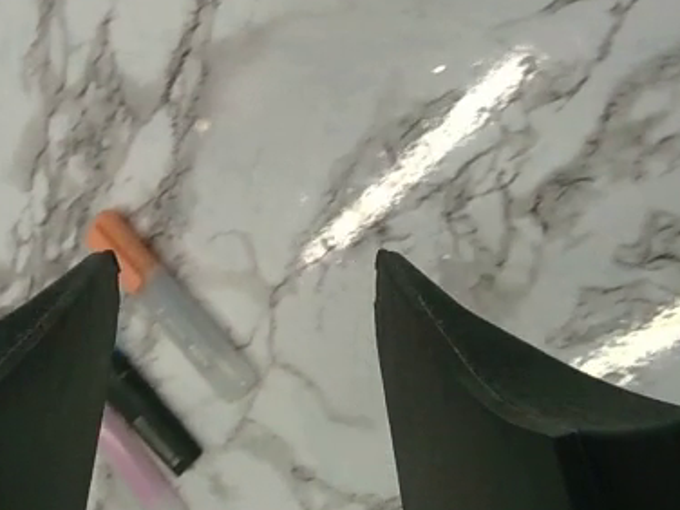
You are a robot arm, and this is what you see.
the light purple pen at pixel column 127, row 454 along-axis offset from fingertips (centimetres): 5.9
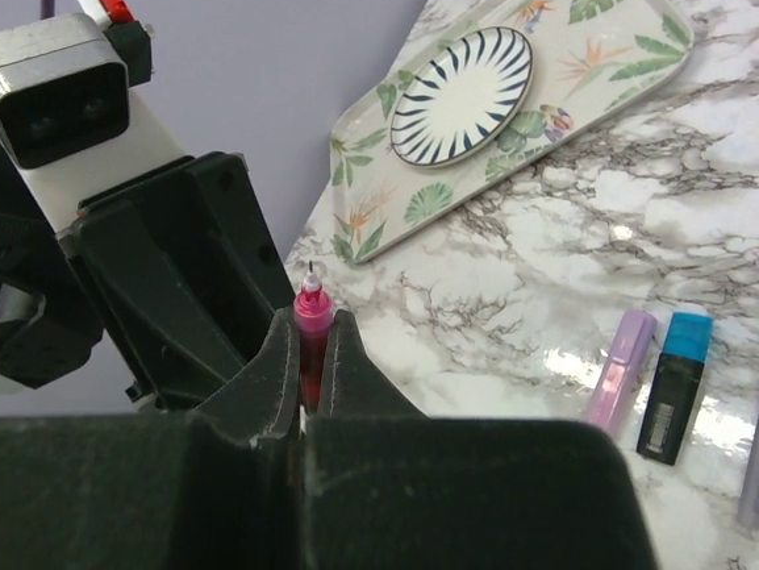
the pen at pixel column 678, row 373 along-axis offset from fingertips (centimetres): 8.3
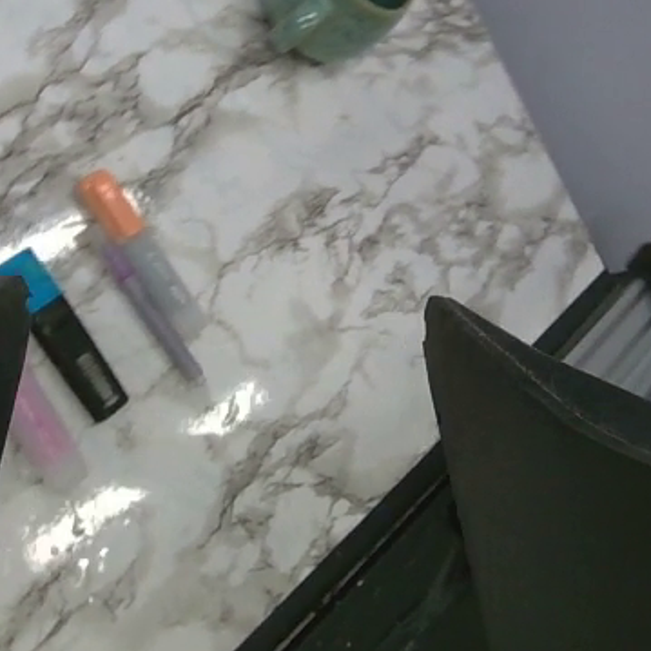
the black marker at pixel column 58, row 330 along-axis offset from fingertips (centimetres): 12.5
